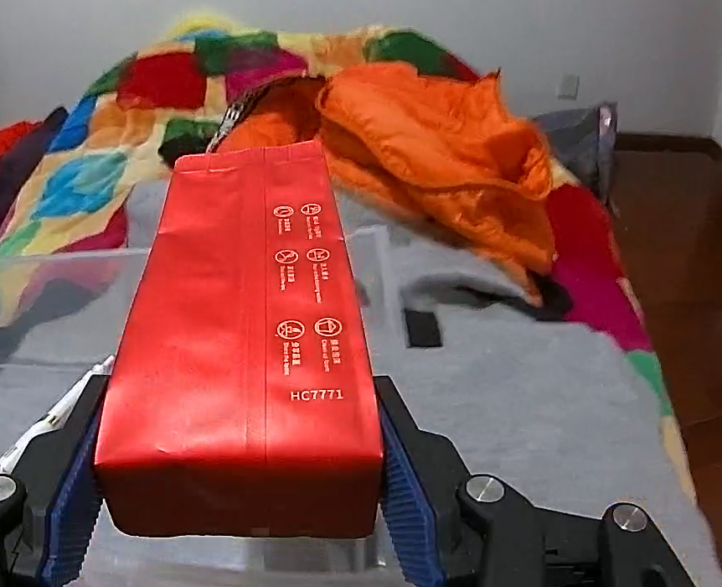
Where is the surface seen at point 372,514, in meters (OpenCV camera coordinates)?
(0.004, 0.044, 0.098)

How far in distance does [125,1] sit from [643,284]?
1808mm

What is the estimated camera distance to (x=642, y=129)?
190.4cm

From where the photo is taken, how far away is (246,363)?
0.102 m

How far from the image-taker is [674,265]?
137.9cm

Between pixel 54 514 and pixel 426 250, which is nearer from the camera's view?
pixel 54 514

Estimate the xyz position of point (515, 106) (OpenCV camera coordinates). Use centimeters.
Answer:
(60.9, -67.3, 180.4)

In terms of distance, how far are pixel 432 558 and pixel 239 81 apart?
0.819 metres

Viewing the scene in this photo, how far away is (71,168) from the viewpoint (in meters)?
0.645

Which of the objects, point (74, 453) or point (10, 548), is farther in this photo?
point (74, 453)

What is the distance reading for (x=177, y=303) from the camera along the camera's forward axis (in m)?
0.114

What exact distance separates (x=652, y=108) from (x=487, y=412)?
7.043ft

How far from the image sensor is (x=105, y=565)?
0.389 ft

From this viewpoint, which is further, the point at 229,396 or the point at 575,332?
the point at 575,332

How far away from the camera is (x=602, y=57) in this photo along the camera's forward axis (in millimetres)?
1683

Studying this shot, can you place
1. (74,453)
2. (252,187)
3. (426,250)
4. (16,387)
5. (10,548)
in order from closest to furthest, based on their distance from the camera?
(10,548) < (74,453) < (252,187) < (16,387) < (426,250)

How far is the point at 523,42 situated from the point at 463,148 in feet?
4.635

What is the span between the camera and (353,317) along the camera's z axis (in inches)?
4.58

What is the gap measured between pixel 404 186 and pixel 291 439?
1.243ft

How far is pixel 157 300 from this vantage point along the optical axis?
0.374ft

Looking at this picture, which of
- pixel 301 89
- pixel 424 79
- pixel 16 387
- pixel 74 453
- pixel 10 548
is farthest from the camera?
pixel 424 79

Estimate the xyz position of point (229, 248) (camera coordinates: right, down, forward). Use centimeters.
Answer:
(-3.4, -1.2, 13.1)

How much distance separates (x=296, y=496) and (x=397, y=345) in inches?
3.86
